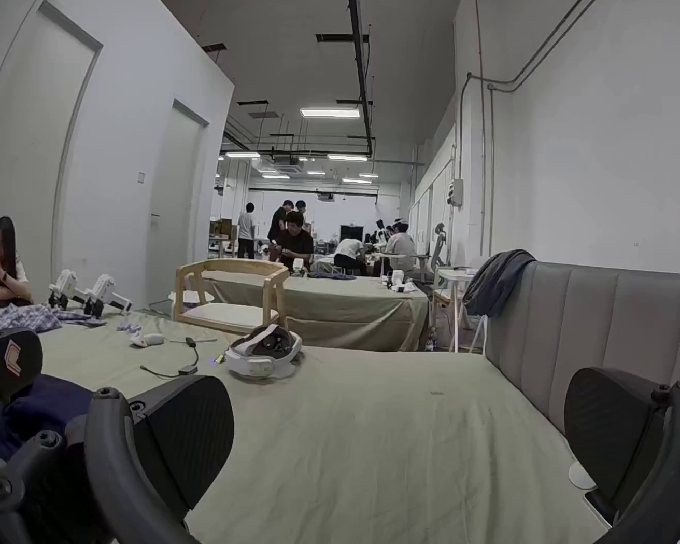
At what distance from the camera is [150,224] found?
2859 millimetres

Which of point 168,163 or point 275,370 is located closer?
point 275,370

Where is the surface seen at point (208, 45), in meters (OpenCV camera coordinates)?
(-3.359, -4.952, 5.090)

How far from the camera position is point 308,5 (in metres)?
3.904

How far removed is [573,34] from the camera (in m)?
1.514

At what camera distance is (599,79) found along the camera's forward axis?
4.485 ft

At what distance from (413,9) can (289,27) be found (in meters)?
2.530

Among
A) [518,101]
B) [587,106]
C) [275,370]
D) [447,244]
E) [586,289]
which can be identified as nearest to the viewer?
[586,289]

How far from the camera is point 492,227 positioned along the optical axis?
3.421 meters

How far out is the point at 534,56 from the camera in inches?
91.14

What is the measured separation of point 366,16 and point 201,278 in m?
5.495

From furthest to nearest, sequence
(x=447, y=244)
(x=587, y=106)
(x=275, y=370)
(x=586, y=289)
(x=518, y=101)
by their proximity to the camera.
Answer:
1. (x=447, y=244)
2. (x=518, y=101)
3. (x=587, y=106)
4. (x=275, y=370)
5. (x=586, y=289)

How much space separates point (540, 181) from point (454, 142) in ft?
6.632

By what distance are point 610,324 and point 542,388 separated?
0.288 meters

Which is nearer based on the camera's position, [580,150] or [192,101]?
[580,150]

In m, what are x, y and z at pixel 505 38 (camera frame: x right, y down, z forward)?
(2.427, -3.608, 3.040)

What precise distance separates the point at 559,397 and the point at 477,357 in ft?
1.674

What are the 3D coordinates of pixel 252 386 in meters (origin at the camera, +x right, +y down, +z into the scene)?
(-0.245, 0.311, 0.761)

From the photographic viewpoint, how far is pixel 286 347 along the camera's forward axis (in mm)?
931

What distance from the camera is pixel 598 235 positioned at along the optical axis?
1.700 m

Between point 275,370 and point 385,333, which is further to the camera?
point 385,333

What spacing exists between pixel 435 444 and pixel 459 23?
5807mm

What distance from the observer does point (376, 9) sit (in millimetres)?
3882
